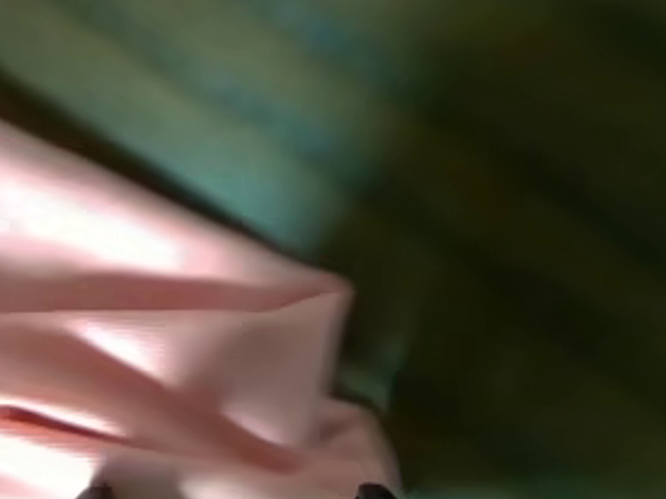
The camera is separated from the spot at pixel (434, 71) by 91 millimetres.
Measured from the camera, the spot at pixel (88, 124) is 96 millimetres away.
From the viewpoint of this photo, the spot at pixel (54, 260) is 95 millimetres away.
In camera coordinates, the spot at pixel (93, 495) has a depth of 86 millimetres.
The range from the camera to the spot at pixel (379, 425) is 102 millimetres.
By my estimate, the spot at pixel (550, 352) is 97 millimetres from the camera.
Going straight from the spot at pixel (88, 124) to the spot at pixel (550, 352) covers 63 millimetres.
